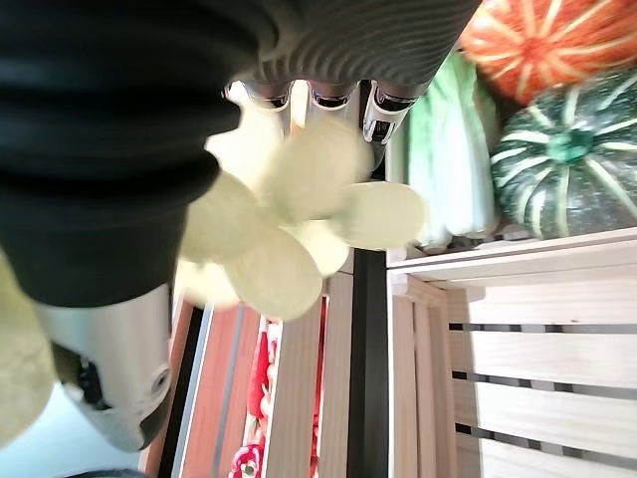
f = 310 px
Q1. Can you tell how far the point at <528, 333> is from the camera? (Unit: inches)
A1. 18.6 in.

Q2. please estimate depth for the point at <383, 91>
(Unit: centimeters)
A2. 11.7 cm.

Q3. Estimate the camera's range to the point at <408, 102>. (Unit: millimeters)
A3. 120 mm.

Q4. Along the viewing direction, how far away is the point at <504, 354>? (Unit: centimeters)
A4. 48.7 cm.

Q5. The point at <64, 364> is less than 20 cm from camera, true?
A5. Yep.

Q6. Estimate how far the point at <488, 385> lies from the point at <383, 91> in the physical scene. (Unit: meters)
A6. 0.526 m.

